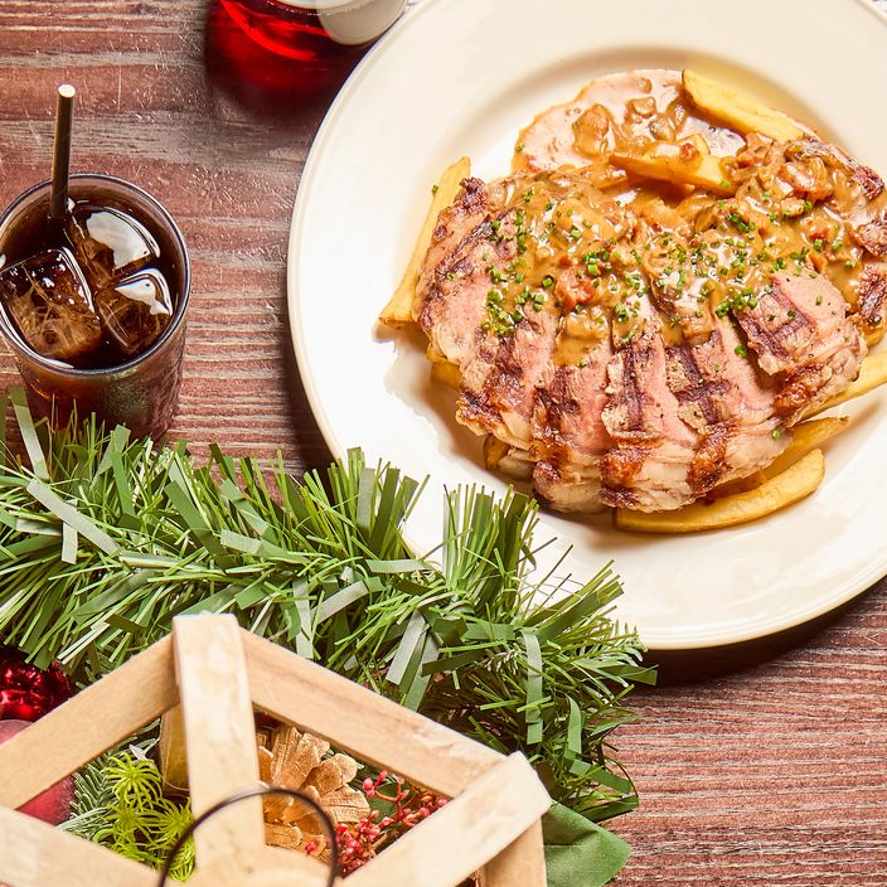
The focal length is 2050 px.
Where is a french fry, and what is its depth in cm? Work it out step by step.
Position in the image: (733, 504)
Edge pixels: (620, 529), (825, 473)
Apparent span = √((825 - 620)² + (529 - 473)²) = 213 px
Real span ≈ 9.5 cm
Depth = focal length · real span / apparent span = 2050 · 9.5 / 213 = 91.4 cm
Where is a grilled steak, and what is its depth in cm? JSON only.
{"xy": [655, 306], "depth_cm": 91.5}
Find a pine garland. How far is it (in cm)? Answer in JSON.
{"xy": [255, 563], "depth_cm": 78.6}
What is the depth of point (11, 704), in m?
0.84
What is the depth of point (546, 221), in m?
0.91
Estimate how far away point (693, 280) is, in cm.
91.0
